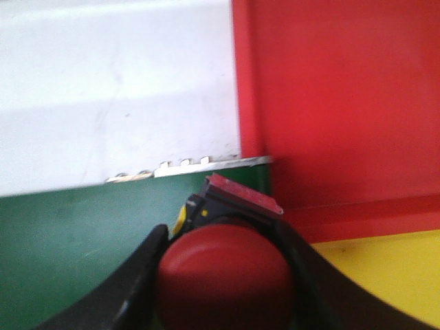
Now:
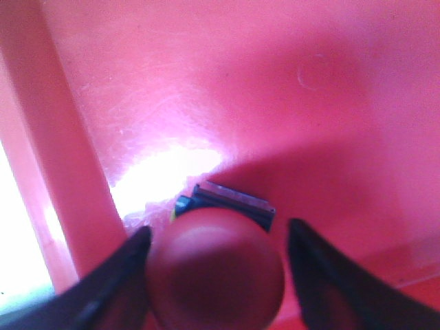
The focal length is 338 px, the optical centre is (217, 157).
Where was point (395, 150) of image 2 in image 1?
[413, 121]
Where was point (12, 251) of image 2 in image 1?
[198, 131]
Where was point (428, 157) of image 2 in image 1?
[429, 129]
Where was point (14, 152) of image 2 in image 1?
[236, 71]
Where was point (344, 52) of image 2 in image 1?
[395, 67]
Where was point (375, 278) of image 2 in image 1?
on the gripper
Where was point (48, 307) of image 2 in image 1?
on the gripper
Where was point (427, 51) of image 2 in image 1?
[436, 76]
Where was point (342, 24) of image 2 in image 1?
[396, 53]
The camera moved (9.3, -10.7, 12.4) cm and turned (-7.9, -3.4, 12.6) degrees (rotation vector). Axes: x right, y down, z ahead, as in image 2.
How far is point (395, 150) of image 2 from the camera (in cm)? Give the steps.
In image 1: (413, 121)
Lens distortion: small
Corrected for the turn = (413, 121) rotated by (7.9, 3.4, -12.6) degrees = (429, 23)
Shift in y = 23 − 150 = -127 px
Pixels from centre = 23 − 157 = -134 px
Depth = (focal length × move down − pixels from centre × move ahead) / shift = (338 × (-10.7) − (-134) × 12.4) / (-127) = (-3616.6 − (-1661.6)) / (-127) = -1955 / (-127) = 15.4 cm
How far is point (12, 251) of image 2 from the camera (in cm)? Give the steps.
In image 1: (198, 131)
Lens distortion: small
Corrected for the turn = (198, 131) rotated by (7.9, 3.4, -12.6) degrees = (207, 86)
Shift in x = 207 − 12 = 195 px
Pixels from centre = 207 − 217 = -10 px
Depth = (focal length × move right − pixels from centre × move ahead) / shift = (338 × 9.3 − (-10) × 12.4) / 195 = (3143.4 − (-124)) / 195 = 3267.4 / 195 = 16.8 cm
